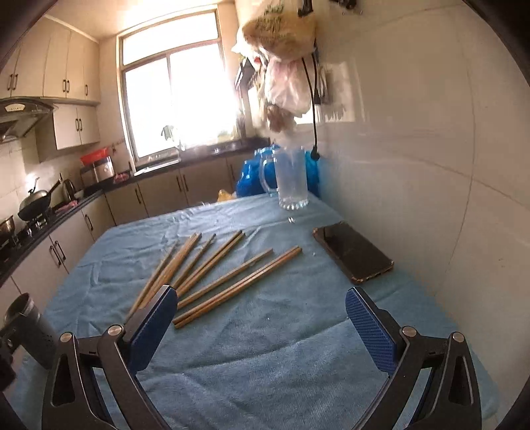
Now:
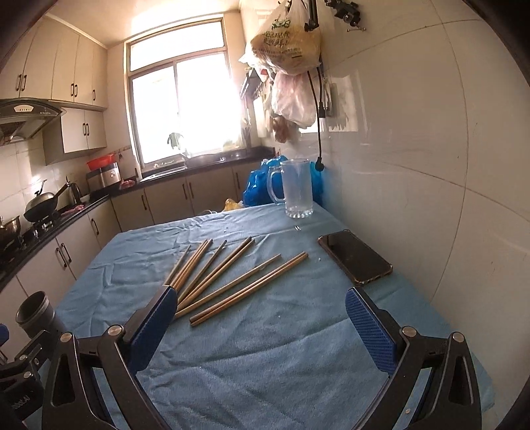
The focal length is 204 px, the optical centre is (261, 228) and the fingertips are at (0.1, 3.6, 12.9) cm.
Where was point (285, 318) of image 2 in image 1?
[274, 321]
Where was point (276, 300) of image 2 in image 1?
[266, 300]
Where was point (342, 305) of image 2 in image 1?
[340, 305]
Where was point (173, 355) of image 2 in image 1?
[155, 359]
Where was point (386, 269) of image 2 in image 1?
[387, 265]
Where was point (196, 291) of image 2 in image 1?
[181, 289]
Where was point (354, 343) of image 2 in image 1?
[352, 350]
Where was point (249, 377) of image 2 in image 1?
[234, 387]
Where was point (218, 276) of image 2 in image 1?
[205, 272]
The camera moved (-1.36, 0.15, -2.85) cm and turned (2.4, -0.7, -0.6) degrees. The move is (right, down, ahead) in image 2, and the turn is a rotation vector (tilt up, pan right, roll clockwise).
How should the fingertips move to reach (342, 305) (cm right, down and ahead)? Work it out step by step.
Same point in image 1: (340, 305)
Lens distortion: large, but it mostly cancels out here
With the camera's turn undone = (340, 305) rotated by (-2.4, 0.7, 0.6) degrees = (343, 316)
Parallax in y = 316 - 305 = 11 px
Pixels from centre = 316 - 228 = 88 px
Depth = (focal length × move down - pixels from centre × move ahead) / parallax = (204 × 0.15 - 88 × (-2.85)) / 11 = (30.6 - (-250.8)) / 11 = 281.4 / 11 = 25.6 cm
Right of the camera ≈ 11.5 cm
Down from the camera ≈ 10.9 cm
Offset = (right, down, depth) - fingertips = (11.5, 10.9, 25.6) - (0.1, 3.6, 12.9) = (11.4, 7.3, 12.7) cm
Would the fingertips close on that exact spot? no
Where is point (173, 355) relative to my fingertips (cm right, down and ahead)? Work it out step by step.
Same point in image 1: (155, 359)
Lens distortion: too large to triangulate
Depth ≈ 20.4 cm
Right of the camera ≈ -11.2 cm
Down from the camera ≈ 16.1 cm
Offset = (right, down, depth) - fingertips = (-11.2, 16.1, 20.4) - (0.1, 3.6, 12.9) = (-11.3, 12.5, 7.5) cm
Would the fingertips close on that exact spot? no
